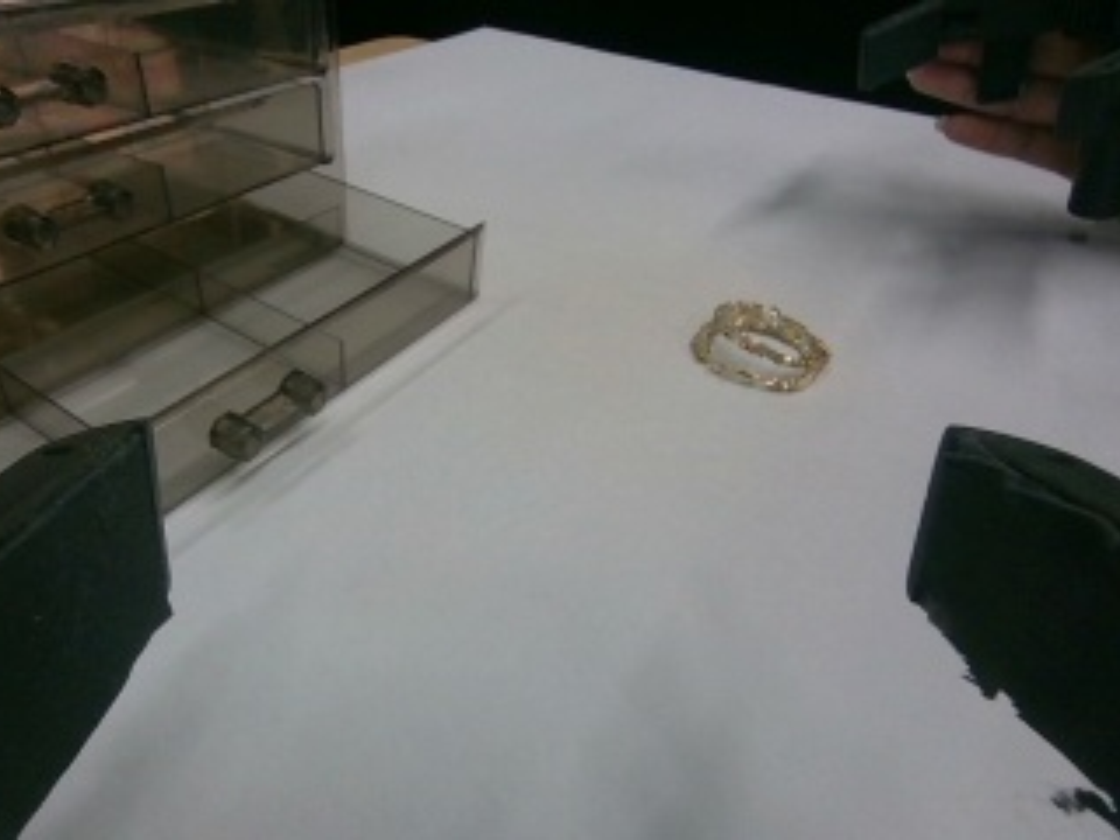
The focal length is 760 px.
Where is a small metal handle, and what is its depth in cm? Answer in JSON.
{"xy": [239, 432], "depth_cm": 20.3}
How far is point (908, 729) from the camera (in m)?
0.16
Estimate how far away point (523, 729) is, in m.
0.16
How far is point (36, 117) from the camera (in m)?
0.20
